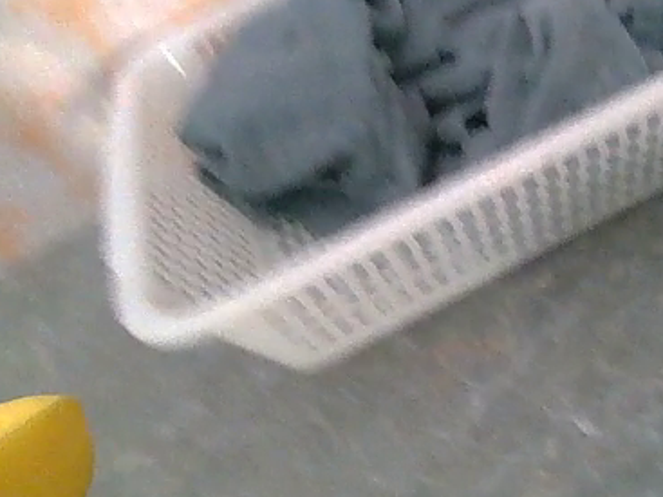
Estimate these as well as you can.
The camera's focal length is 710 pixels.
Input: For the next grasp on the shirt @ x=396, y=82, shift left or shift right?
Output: Left!
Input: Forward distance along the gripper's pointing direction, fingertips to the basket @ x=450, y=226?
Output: Close to 19.3 centimeters.
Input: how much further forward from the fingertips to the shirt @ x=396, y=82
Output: Still 32.2 centimeters.
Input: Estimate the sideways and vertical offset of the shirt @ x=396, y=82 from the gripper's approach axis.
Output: Aligning the claw with the shirt @ x=396, y=82 in the gripper's frame takes 2.5 centimeters to the left and 6.4 centimeters down.
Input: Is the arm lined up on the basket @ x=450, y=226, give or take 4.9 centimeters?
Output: No
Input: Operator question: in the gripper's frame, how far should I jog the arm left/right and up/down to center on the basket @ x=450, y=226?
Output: It's 0.5 centimeters to the right and 8.4 centimeters down in the gripper's frame.
